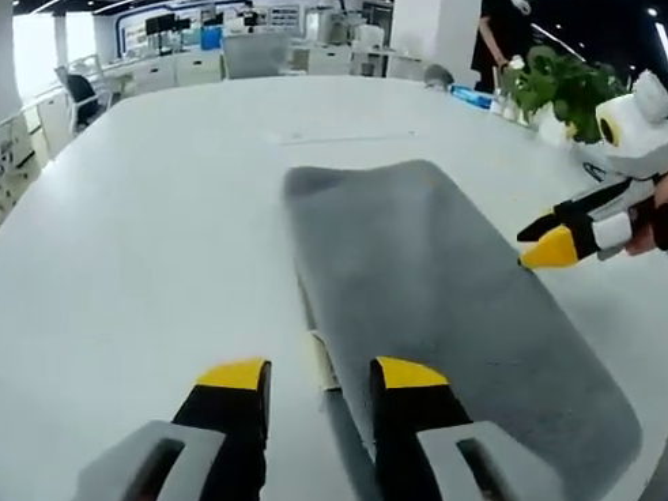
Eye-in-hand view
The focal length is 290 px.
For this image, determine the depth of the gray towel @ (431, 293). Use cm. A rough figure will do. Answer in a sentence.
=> The depth of the gray towel @ (431, 293) is 18cm.
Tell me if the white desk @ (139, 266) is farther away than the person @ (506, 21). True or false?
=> false
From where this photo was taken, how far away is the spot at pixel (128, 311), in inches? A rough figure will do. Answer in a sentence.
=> From the lens, the spot at pixel (128, 311) is about 7in away.
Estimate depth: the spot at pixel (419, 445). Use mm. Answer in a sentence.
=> Measured from the camera, the spot at pixel (419, 445) is 56mm away.
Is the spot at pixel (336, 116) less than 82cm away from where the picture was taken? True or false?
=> true
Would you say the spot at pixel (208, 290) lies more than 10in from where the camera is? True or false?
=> false
